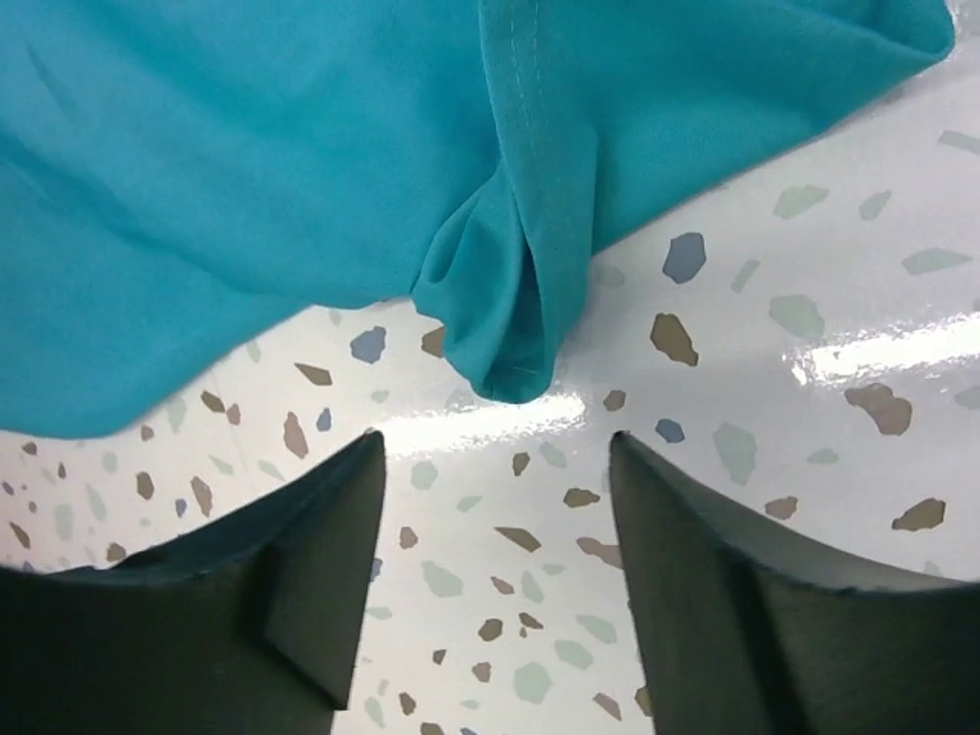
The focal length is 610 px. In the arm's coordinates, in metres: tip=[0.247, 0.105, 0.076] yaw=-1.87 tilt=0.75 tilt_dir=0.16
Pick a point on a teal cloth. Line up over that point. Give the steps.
Teal cloth: pixel (219, 167)
Spot straight below the gripper: (571, 389)
Error right in the image ~ -0.138 m
Error up in the image ~ 0.079 m
Image right, in the arm's axes = (cos(yaw), sin(yaw)) = (cos(-1.87), sin(-1.87)) = (-0.295, -0.956)
Image up, in the arm's axes = (-sin(yaw), cos(yaw)) = (0.956, -0.295)
Move = error right * image right + error up * image up = -0.138 * (-0.295, -0.956) + 0.079 * (0.956, -0.295) = (0.116, 0.109) m
Goal = tip + move = (0.247, 0.105) + (0.116, 0.109) = (0.363, 0.214) m
Distance to move = sqrt(0.116**2 + 0.109**2) = 0.159 m
Lined up before moving (within 0.02 m)? 0.159 >= 0.02, so no
